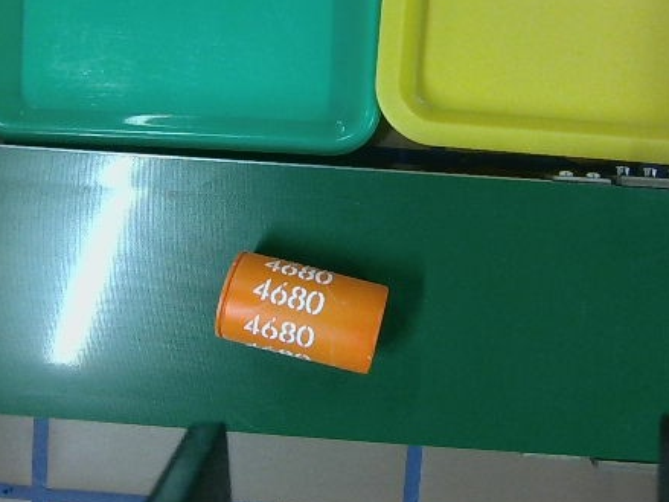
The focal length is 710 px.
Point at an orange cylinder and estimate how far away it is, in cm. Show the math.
Location: (281, 305)
Opposite edges: (221, 291), (378, 330)
Span in pixels = √((378 − 221)² + (330 − 291)²) = 162 px
True span ≈ 8.3 cm
Distance from the camera = focal length × true span ÷ span in pixels = 710 × 8.3 ÷ 162 = 36.4 cm
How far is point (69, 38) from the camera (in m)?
0.452
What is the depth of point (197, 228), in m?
0.391
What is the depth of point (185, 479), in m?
0.122
